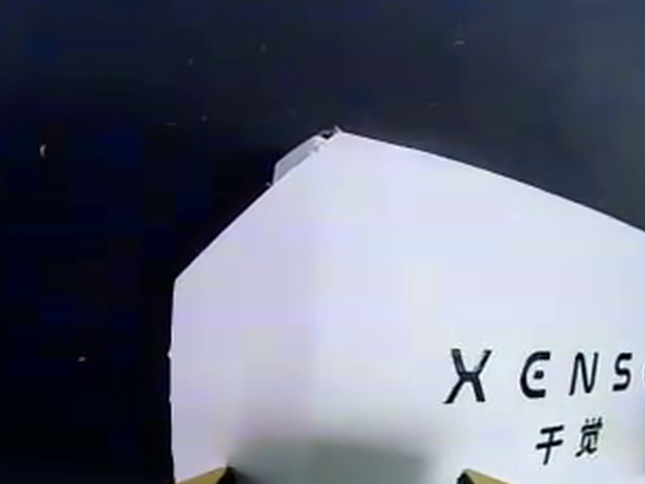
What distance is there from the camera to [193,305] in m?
0.121

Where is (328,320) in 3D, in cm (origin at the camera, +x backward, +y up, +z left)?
(-9.6, -1.7, -0.1)

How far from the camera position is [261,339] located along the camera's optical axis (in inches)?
4.04

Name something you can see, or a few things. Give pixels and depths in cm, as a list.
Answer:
- box [428, 303]: 10.4 cm

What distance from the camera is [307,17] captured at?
14.5 centimetres

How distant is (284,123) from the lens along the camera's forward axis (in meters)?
0.142

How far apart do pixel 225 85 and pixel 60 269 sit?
0.076 m

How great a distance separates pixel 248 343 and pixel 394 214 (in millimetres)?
46

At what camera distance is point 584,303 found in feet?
0.407

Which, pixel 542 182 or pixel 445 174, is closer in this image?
pixel 445 174

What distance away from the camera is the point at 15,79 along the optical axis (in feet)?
0.373

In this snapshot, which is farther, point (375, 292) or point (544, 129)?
point (544, 129)

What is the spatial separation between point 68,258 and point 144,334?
0.034 m

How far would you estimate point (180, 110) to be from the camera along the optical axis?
0.132m

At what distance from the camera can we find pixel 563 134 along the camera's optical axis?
0.183 metres

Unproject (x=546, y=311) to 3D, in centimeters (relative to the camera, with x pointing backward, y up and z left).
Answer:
(-11.8, -1.9, -6.5)

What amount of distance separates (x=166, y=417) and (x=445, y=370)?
0.087 metres

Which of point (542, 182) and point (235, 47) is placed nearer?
point (235, 47)
